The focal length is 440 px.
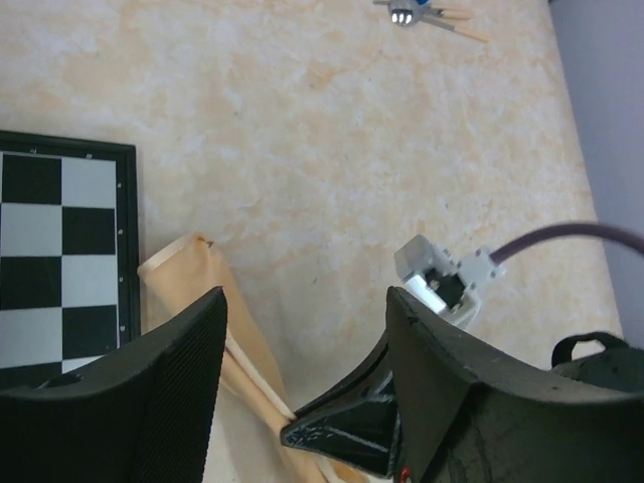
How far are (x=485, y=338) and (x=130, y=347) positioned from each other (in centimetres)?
52.9

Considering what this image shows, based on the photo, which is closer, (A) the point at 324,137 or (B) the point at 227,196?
(B) the point at 227,196

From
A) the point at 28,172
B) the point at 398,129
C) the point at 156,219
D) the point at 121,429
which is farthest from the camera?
the point at 398,129

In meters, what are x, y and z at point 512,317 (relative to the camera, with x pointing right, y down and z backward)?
(0.253, 0.101, -0.585)

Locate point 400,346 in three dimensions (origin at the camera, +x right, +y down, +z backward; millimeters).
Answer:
(23, 30, -126)

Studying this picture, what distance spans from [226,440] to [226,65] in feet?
1.11

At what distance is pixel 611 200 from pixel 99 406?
2.973ft

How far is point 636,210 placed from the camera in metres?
0.76

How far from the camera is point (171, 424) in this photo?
88mm

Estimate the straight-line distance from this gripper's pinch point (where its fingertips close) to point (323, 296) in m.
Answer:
0.28

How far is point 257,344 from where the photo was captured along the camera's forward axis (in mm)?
361

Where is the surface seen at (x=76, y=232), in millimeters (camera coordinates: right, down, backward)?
(-173, -6, -300)

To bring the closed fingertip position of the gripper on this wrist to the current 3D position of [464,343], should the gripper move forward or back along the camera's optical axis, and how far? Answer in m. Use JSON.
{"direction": "back", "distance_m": 0.053}

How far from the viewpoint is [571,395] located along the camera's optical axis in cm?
6.2

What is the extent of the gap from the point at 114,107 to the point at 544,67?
27.87 inches

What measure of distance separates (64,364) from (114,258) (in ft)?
0.26

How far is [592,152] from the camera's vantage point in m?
0.78

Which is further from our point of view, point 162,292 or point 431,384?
point 162,292

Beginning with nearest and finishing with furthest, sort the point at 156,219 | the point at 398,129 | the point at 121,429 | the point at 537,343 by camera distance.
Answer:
the point at 121,429
the point at 156,219
the point at 398,129
the point at 537,343

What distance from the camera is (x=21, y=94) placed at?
0.31 meters

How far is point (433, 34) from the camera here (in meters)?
0.60

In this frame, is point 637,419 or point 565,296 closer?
point 637,419

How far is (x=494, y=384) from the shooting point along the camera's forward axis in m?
0.07

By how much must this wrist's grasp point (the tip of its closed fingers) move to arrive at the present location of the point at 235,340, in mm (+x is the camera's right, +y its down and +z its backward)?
(-63, 59, -192)

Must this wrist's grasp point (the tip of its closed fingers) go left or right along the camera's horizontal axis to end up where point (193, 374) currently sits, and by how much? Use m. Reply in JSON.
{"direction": "left", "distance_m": 0.026}

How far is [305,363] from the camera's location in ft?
1.33

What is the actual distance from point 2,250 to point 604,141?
90.3cm
